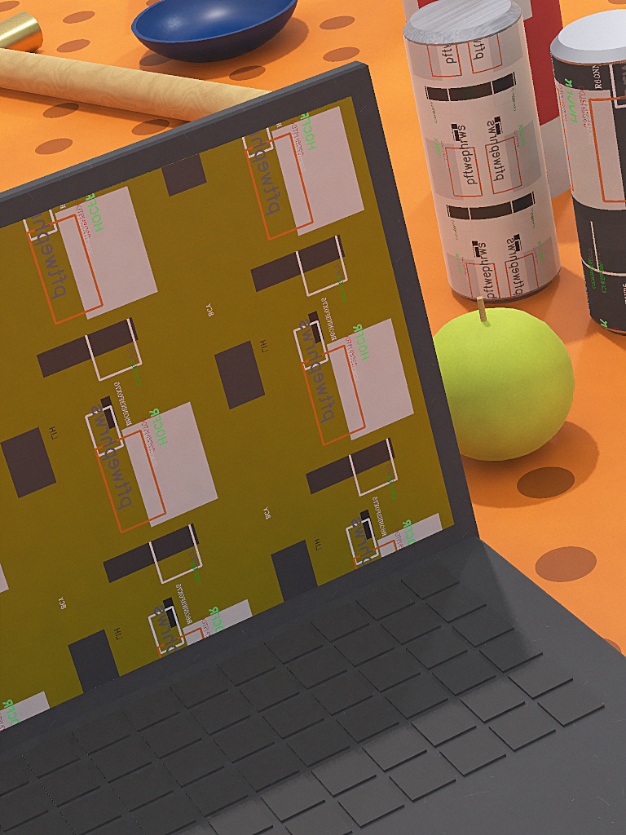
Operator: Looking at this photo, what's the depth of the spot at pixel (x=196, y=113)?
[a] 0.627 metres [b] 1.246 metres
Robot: b
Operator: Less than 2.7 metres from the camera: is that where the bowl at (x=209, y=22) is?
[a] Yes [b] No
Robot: a
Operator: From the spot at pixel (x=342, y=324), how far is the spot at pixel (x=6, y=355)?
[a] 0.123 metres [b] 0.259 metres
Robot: a
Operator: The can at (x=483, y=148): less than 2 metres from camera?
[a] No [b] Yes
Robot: b
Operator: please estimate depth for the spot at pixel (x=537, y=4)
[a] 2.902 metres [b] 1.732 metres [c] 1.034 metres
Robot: c
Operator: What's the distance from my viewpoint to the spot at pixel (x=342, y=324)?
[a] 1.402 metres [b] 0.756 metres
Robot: b
